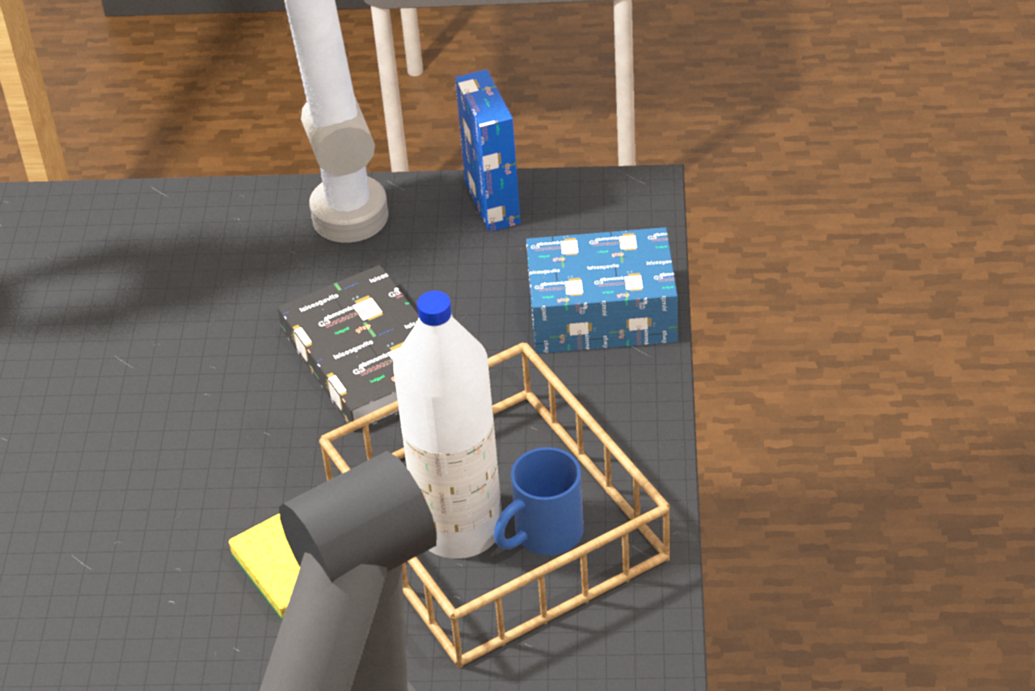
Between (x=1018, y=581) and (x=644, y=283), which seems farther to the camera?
(x=1018, y=581)

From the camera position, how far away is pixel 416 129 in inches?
153.16

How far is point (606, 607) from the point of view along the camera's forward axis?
2.124 m

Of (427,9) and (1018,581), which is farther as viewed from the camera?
(427,9)

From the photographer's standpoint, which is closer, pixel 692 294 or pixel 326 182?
pixel 326 182

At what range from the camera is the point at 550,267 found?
236.5 centimetres

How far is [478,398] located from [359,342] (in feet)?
1.132

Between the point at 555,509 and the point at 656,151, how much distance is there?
1.767 m

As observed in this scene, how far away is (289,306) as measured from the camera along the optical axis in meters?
2.398

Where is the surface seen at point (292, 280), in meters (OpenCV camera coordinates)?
(-0.254, -0.074, 2.477)

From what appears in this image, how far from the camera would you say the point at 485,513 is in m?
2.148

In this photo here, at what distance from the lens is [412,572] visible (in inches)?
85.36

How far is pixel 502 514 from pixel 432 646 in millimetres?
143

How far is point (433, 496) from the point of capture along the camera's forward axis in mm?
2116

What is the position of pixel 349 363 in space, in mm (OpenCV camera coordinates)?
(-178, 19, 2330)

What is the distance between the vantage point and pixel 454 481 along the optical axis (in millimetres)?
2097

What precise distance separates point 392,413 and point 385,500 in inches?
27.74
